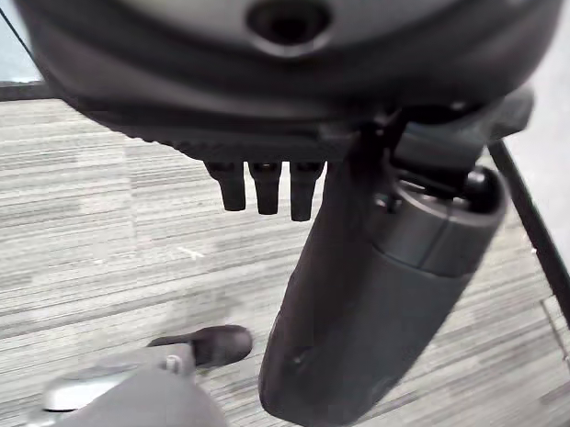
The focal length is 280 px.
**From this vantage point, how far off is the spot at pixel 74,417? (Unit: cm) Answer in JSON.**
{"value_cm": 15.2}

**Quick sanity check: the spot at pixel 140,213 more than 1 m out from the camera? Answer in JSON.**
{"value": false}

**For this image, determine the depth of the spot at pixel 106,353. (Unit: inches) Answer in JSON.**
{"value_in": 20.1}

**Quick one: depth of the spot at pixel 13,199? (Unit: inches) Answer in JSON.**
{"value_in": 22.2}

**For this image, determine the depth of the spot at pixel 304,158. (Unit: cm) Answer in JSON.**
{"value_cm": 7.4}

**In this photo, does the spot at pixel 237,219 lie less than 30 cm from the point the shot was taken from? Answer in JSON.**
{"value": false}

